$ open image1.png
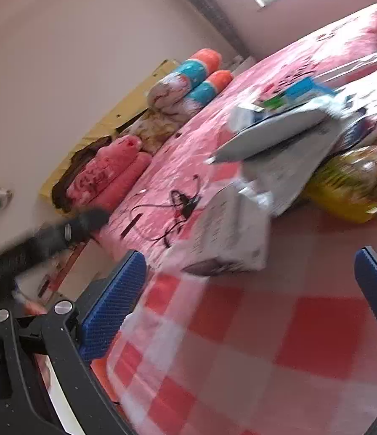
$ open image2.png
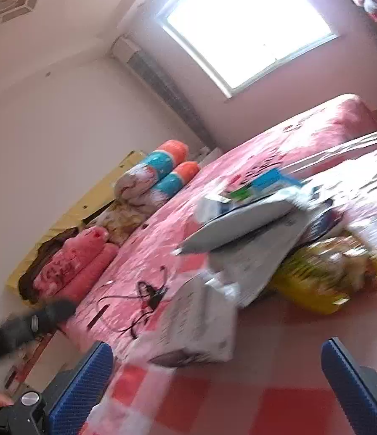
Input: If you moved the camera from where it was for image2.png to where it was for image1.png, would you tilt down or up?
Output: down
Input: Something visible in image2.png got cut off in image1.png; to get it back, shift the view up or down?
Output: up
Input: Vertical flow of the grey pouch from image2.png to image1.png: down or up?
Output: up
